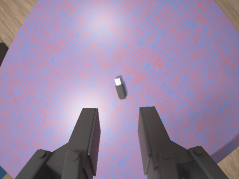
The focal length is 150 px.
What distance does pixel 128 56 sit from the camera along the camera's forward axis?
335 millimetres

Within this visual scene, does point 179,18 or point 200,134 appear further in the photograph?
point 200,134

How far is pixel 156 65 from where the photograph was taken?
0.334m

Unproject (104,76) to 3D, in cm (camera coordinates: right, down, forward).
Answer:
(-3.5, -3.1, 35.4)

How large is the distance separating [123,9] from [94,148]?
0.317 meters

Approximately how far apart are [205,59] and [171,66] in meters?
0.089

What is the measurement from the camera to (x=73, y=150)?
0.061m

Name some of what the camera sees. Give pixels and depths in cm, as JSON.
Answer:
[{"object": "plug", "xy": [120, 89], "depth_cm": 34.5}]

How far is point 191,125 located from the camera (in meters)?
0.365

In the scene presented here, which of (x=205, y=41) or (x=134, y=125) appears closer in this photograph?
(x=205, y=41)

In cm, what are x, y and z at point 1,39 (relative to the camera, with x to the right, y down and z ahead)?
(-139.3, -58.7, 132.5)

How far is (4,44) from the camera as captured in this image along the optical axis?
1316 mm

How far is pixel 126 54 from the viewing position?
33.5 centimetres

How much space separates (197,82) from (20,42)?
19.17 inches

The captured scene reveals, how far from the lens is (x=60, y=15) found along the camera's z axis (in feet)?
1.058

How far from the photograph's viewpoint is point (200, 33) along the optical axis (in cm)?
30.0

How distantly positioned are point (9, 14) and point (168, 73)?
71.65 inches
